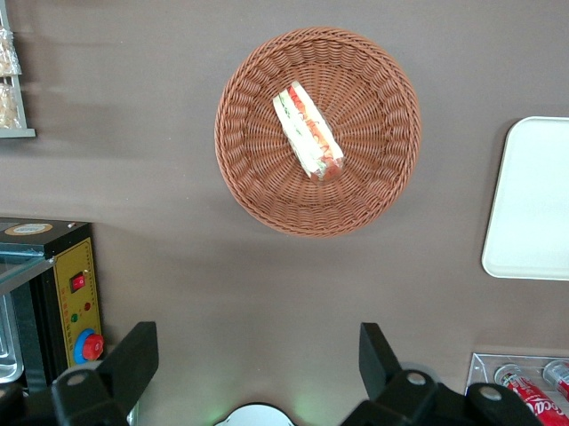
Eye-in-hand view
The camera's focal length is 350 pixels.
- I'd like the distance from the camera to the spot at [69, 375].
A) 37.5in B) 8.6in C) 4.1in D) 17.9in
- C
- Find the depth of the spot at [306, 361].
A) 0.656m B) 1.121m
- A
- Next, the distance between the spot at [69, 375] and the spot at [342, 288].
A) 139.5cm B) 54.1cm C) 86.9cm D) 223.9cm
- B
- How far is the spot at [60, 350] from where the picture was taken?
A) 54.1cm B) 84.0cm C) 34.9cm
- A
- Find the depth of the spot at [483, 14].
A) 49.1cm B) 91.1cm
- A
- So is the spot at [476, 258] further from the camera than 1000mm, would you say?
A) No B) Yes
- A
